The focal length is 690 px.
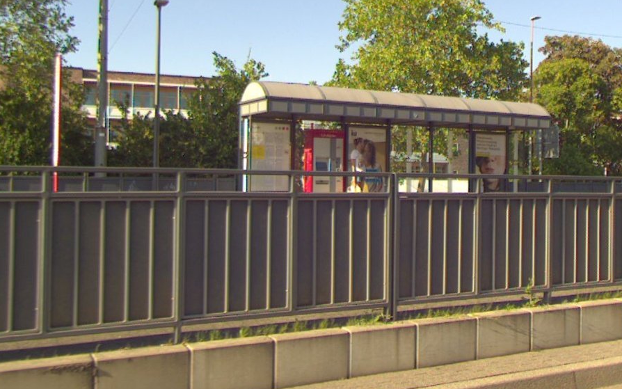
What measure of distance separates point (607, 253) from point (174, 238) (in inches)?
142

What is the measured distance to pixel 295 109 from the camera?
15.2 metres

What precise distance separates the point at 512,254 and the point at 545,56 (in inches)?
2067

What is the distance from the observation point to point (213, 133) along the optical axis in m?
31.7

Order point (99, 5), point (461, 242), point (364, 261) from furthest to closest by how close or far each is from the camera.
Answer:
point (99, 5) → point (461, 242) → point (364, 261)

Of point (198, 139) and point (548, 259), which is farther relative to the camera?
point (198, 139)

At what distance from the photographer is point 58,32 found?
94.7 ft

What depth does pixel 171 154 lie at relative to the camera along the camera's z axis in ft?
103

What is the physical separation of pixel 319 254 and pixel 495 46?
3414 cm

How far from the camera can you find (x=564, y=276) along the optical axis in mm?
5282

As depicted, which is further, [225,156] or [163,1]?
[225,156]

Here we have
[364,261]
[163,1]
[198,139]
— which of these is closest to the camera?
[364,261]

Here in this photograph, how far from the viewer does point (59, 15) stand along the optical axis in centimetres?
2841

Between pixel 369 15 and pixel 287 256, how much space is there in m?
32.5

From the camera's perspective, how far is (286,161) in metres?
17.1

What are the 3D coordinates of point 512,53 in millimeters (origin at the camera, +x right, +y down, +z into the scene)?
(10477, -6999, 34592)

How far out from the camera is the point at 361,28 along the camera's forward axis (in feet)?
112

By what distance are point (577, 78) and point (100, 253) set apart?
4671cm

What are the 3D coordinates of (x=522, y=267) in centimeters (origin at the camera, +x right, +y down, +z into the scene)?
(161, 53, 513)

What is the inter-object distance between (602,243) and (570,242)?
0.40 meters

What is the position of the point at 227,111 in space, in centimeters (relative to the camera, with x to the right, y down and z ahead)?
(-376, -364, 3155)

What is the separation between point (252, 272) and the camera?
13.7 ft

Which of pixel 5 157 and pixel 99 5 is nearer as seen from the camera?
pixel 5 157
